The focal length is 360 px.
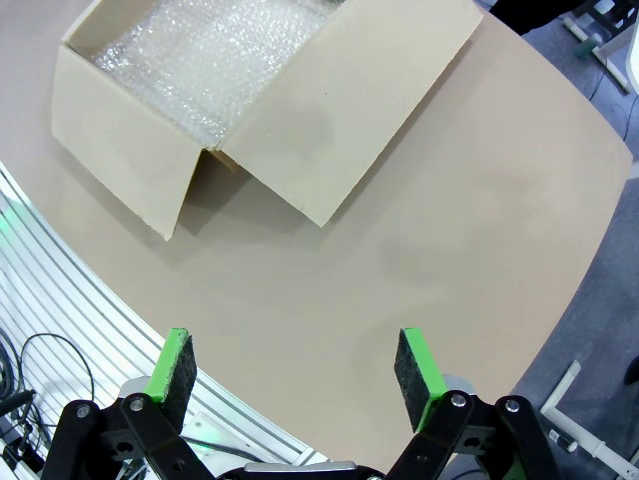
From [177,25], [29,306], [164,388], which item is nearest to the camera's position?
[164,388]

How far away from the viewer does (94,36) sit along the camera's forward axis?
322 millimetres

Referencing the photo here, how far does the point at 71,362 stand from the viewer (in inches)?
20.87

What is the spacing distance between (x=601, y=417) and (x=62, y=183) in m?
2.086

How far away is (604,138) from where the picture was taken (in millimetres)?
381

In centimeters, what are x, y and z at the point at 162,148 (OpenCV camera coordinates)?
(-14.1, -8.8, 29.5)

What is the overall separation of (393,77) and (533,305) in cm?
30.6

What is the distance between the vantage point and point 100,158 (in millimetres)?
334

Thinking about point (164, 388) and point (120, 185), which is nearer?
point (164, 388)

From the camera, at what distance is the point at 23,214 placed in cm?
53.0

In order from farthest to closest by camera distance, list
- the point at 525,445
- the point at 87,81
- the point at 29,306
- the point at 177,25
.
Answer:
the point at 29,306 > the point at 177,25 > the point at 87,81 > the point at 525,445

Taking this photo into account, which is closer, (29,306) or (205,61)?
(205,61)

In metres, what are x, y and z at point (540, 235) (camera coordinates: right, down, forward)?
(0.266, -0.014, 0.381)

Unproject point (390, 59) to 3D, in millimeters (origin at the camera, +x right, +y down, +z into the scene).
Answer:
(71, -188, 326)

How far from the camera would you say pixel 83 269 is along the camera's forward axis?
522mm

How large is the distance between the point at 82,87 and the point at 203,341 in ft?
1.020

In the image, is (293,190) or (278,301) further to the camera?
(278,301)

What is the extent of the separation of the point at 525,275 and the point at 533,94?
23.3cm

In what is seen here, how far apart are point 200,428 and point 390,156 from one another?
1.639 feet

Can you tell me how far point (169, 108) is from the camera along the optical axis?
36.6cm

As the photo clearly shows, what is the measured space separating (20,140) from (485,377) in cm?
72.1

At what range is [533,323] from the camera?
379 mm

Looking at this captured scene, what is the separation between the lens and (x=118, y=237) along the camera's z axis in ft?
1.277
